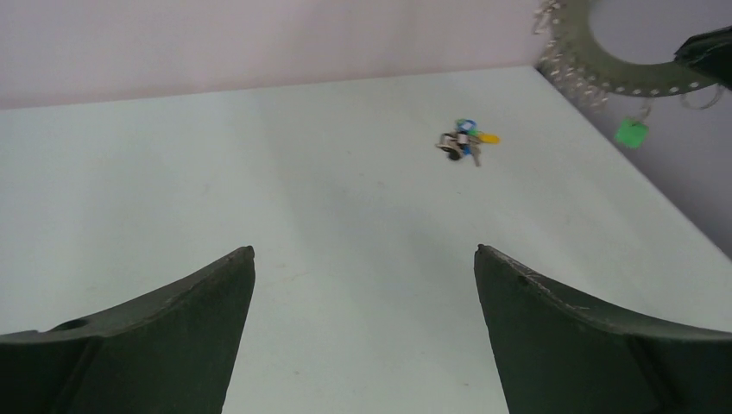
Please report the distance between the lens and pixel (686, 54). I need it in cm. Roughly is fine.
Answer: Roughly 25 centimeters from the viewpoint.
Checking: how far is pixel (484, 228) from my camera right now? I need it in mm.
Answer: It's roughly 593 millimeters from the lens.
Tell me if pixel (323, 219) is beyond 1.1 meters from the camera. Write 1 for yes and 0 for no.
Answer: 0
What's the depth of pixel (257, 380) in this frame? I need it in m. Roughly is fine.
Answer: Maybe 0.40 meters.
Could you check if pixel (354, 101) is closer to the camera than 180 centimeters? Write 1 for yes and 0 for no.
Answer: 1
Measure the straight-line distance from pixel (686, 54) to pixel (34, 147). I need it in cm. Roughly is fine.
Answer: roughly 74 centimeters
